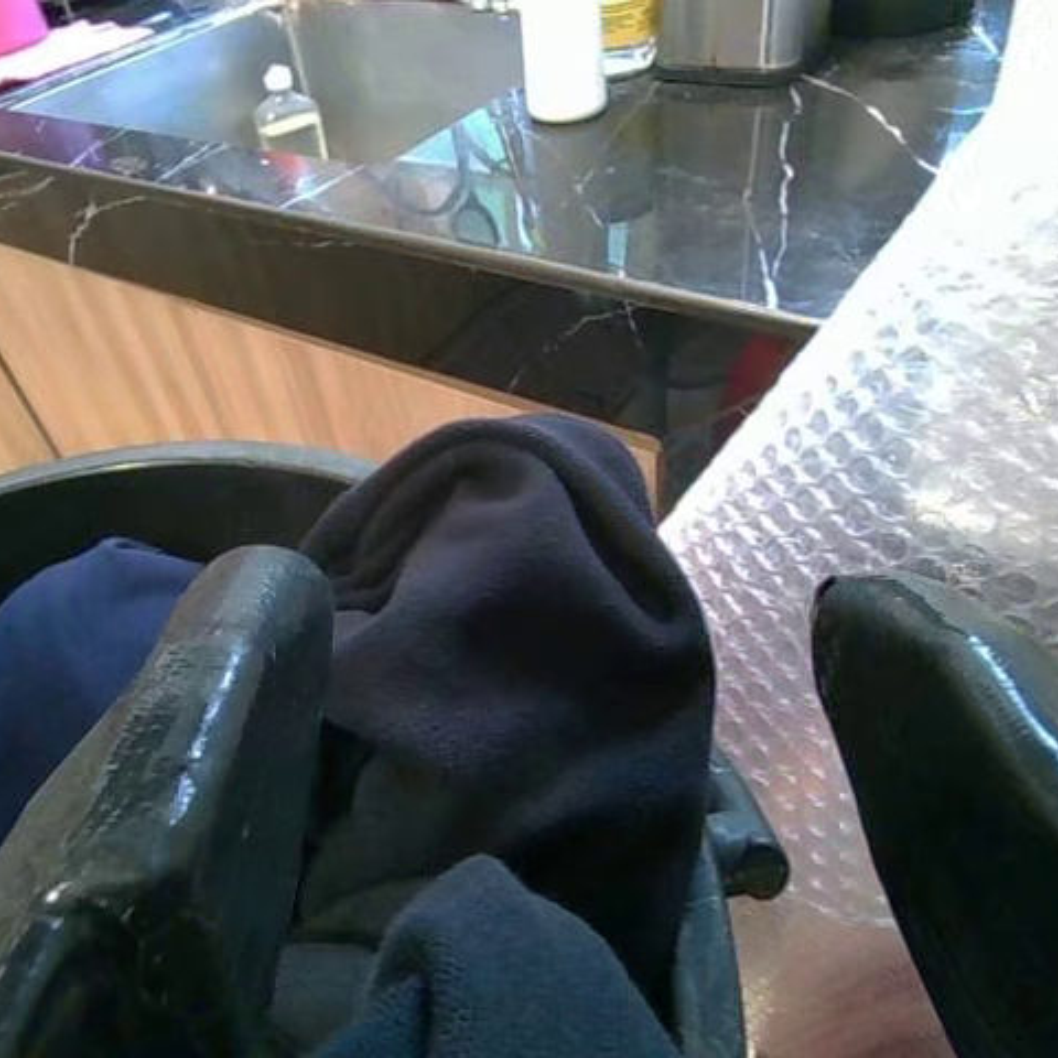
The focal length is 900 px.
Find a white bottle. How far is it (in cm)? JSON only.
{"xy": [558, 56], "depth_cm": 61.6}
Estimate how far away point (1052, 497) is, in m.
0.183
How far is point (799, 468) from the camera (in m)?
0.232
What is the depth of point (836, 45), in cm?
67.7
